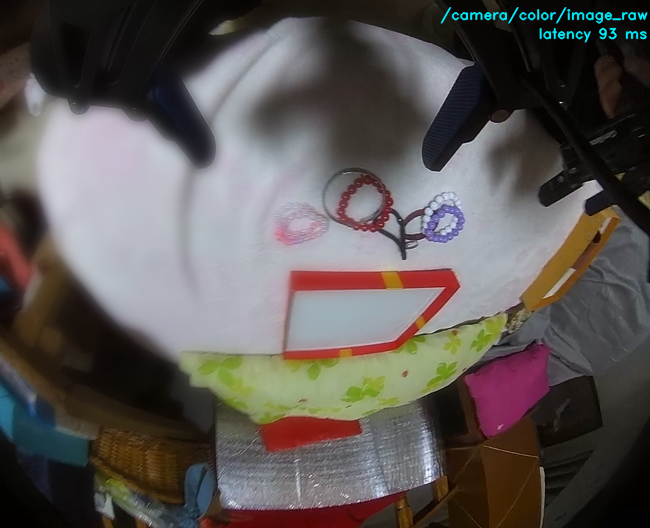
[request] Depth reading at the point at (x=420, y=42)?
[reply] Maybe 158 mm.
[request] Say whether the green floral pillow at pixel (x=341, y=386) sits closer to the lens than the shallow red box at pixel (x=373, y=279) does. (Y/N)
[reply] N.
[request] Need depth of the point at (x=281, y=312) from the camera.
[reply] Close to 393 mm.
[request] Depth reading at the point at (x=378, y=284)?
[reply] Around 322 mm.
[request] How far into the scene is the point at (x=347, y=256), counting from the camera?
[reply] About 313 mm.
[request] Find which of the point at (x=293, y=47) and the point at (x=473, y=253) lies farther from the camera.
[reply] The more distant is the point at (x=473, y=253).
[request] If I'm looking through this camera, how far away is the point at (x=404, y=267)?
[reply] About 343 mm from the camera.
